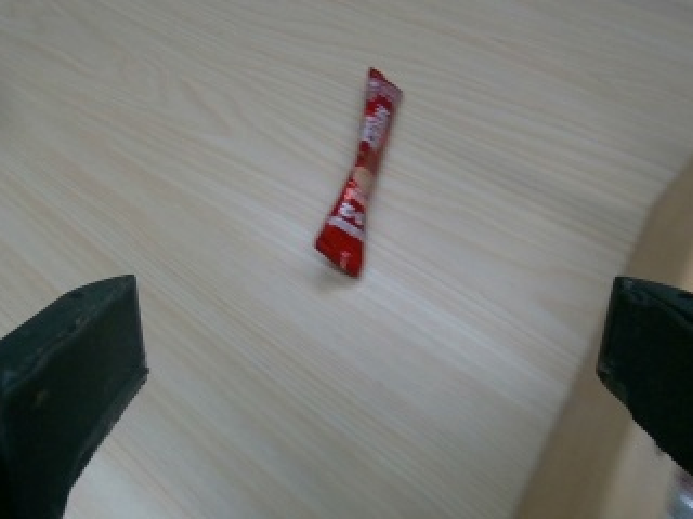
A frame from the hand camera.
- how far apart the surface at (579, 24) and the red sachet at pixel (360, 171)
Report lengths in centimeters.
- 24.7 centimetres
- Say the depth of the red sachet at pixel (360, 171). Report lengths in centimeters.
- 24.1 centimetres
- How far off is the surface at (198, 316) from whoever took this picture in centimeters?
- 21.7 centimetres
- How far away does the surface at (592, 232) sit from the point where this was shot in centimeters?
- 24.9 centimetres
